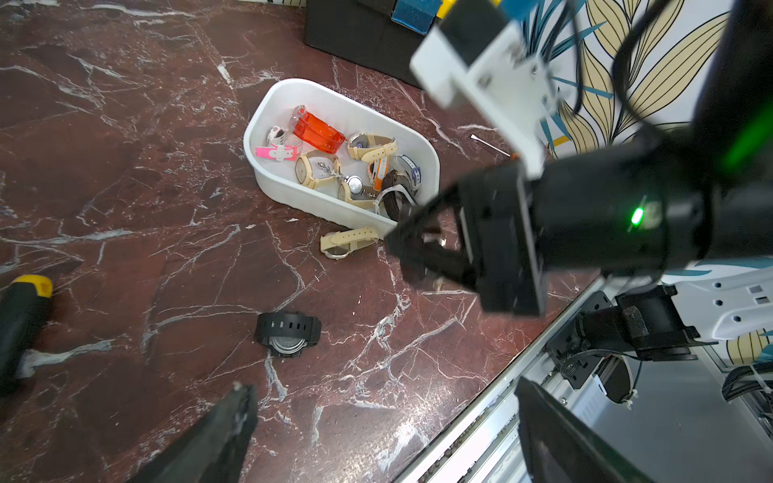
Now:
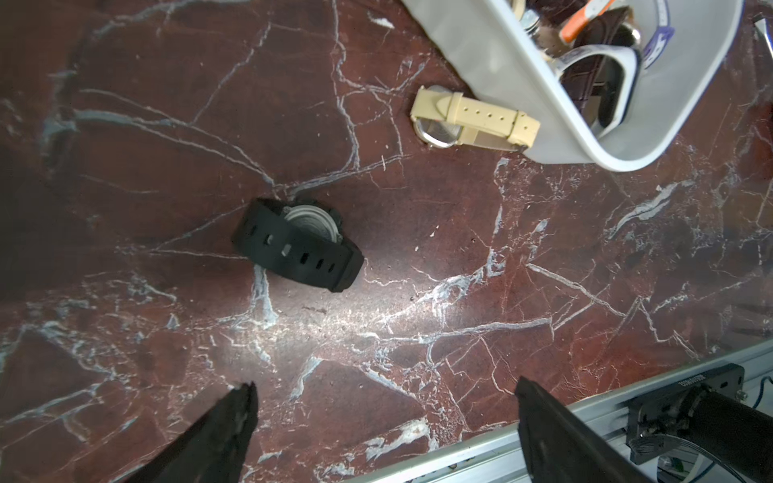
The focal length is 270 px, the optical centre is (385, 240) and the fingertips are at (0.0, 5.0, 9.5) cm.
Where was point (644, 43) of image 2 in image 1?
[411, 176]
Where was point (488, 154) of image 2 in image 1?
[370, 248]
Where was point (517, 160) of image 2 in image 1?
[386, 245]
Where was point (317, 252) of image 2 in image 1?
[294, 321]
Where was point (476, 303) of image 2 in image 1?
[404, 328]
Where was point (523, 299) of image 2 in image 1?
[432, 313]
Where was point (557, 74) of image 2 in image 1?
[375, 205]
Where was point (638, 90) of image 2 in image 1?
[420, 191]
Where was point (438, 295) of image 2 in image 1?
[378, 334]
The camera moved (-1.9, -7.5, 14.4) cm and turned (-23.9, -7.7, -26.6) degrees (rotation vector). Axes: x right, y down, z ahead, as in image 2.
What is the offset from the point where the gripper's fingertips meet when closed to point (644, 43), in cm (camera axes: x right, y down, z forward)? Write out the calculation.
Same point in image 1: (411, 176)
Lens distortion: small
With the camera's turn undone = (411, 176) rotated by (23.9, 7.7, 26.6) degrees = (519, 70)
Shift in x = 519 - 644 = -125 px
Pixels from centre = 519 - 385 = 134 px
Depth = (focal length * move right - pixels from centre * move ahead) / shift = (270 * (-1.9) - 134 * 14.4) / (-125) = (-513 - 1929.6) / (-125) = -2442.6 / (-125) = 19.5 cm
Right of the camera: about 18.7 cm
Down from the camera: about -13.3 cm
From the fingertips = (right, down, depth) - fingertips = (18.7, -13.3, 19.5) - (0.0, 5.0, 9.5) = (18.7, -18.3, 10.0) cm
Between the fingers? no
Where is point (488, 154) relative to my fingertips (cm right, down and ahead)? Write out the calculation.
Same point in image 1: (370, 248)
Lens distortion: small
With the camera's turn undone = (370, 248) rotated by (23.9, 7.7, 26.6) degrees = (431, 134)
Shift in x = 431 - 488 = -57 px
Pixels from centre = 431 - 385 = 46 px
Depth = (focal length * move right - pixels from centre * move ahead) / shift = (270 * (-1.9) - 46 * 14.4) / (-57) = (-513 - 662.4) / (-57) = -1175.4 / (-57) = 20.6 cm
Right of the camera: about 7.9 cm
Down from the camera: about -6.2 cm
From the fingertips = (right, down, depth) - fingertips = (7.9, -6.2, 20.6) - (0.0, 5.0, 9.5) = (7.9, -11.2, 11.1) cm
Between the fingers? no
